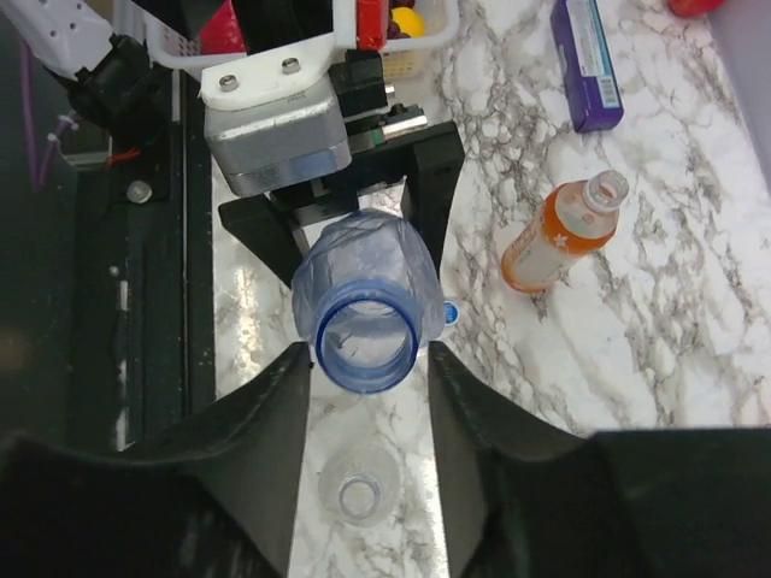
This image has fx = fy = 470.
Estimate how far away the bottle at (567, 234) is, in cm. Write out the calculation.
True span ≈ 5.8 cm
Endpoints: (545, 203), (584, 256)
Span in pixels = √((584 - 545)² + (256 - 203)²) = 66 px
Depth = focal length · true span / span in pixels = 470 · 5.8 / 66 = 41.3 cm
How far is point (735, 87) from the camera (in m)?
0.64
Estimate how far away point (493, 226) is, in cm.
58.0
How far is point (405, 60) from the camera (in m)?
0.57
